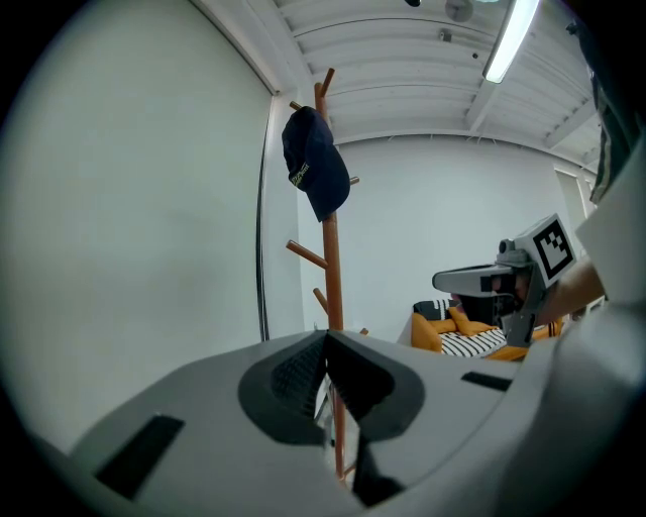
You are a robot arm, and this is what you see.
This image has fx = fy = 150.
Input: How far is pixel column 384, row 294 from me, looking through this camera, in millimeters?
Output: 1576 millimeters from the camera.
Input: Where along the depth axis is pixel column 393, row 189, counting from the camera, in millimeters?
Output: Around 1527 millimeters.
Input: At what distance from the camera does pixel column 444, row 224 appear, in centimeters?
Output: Close to 137.8 centimeters.
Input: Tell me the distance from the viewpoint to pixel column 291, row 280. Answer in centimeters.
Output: 79.2 centimeters or so.
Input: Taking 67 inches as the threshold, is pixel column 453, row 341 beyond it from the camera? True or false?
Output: false
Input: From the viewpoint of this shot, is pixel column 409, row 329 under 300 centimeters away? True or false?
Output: true
